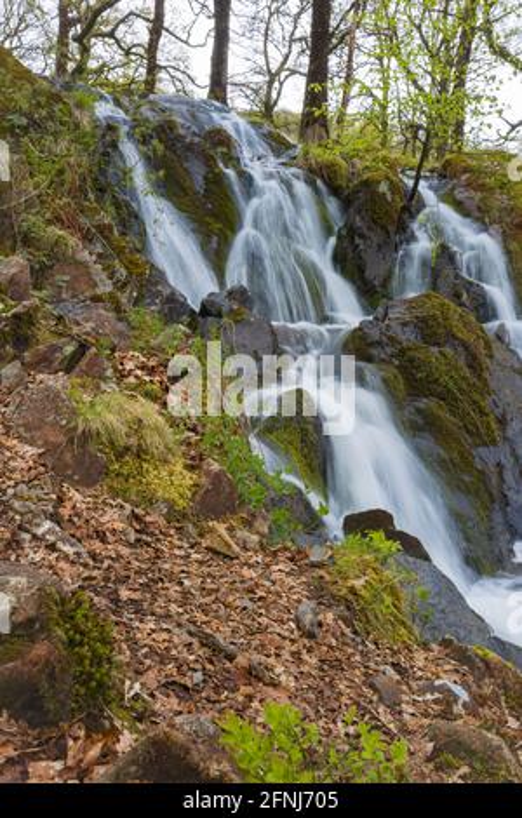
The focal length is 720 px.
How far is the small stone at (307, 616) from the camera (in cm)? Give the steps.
Endpoints: (303, 600), (312, 638)
True size ≈ 22.9 cm
Size in pixels = sqrt((312 - 303)^2 + (638 - 600)^2) = 39 px
Depth = focal length * true size / size in pixels = 720 * 22.9 / 39 = 422.8 cm
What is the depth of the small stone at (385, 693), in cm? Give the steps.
Endpoints: (377, 674), (398, 707)
True size ≈ 21.1 cm
Size in pixels = sqrt((398 - 377)^2 + (707 - 674)^2) = 39 px
Depth = focal length * true size / size in pixels = 720 * 21.1 / 39 = 389.5 cm
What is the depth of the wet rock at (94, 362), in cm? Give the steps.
Endpoints: (72, 371), (112, 371)
True size ≈ 30.7 cm
Size in pixels = 112 - 72 = 40 px
Depth = focal length * true size / size in pixels = 720 * 30.7 / 40 = 552.6 cm
